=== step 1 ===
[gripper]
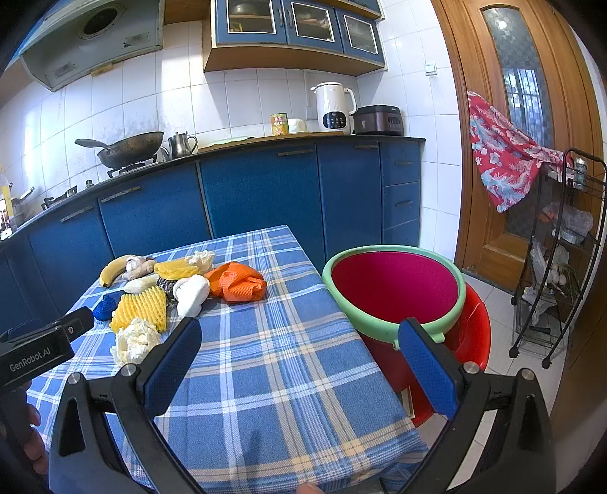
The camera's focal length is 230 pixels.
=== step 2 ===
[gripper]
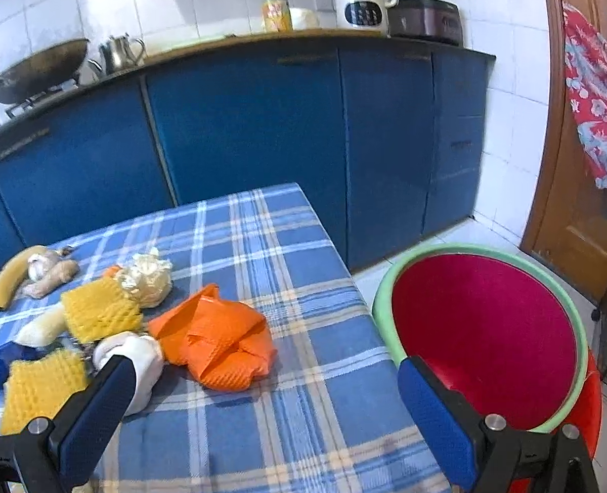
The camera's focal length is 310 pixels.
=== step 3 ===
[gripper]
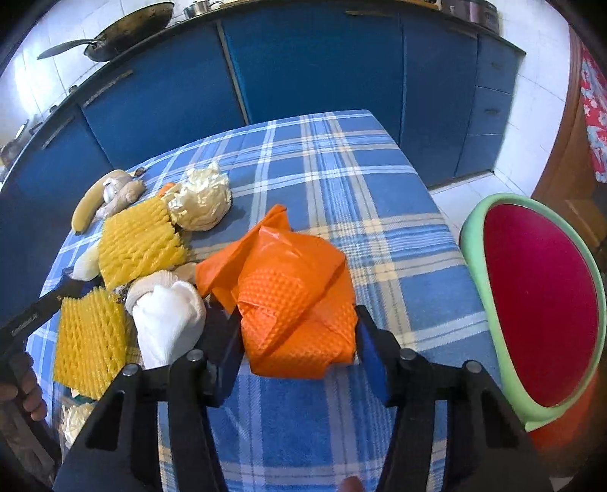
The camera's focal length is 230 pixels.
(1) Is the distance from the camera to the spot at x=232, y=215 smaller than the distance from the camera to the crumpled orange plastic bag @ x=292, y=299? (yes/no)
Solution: No
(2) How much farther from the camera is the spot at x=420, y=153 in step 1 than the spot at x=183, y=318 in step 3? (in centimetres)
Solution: 112
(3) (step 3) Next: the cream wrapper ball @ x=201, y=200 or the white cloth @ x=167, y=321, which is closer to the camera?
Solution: white cloth
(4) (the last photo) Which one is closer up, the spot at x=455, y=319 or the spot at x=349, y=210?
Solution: spot at x=455, y=319
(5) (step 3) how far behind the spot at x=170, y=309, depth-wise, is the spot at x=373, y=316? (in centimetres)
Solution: 3
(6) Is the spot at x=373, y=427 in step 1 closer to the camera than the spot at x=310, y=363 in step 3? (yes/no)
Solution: No
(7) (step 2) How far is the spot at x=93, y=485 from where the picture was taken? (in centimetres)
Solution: 13
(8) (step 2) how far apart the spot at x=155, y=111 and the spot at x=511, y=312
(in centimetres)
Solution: 70
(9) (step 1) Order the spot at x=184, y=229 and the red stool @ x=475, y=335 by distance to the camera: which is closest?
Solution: red stool @ x=475, y=335
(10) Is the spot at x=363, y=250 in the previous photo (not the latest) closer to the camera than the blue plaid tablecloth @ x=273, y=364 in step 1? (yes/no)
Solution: No
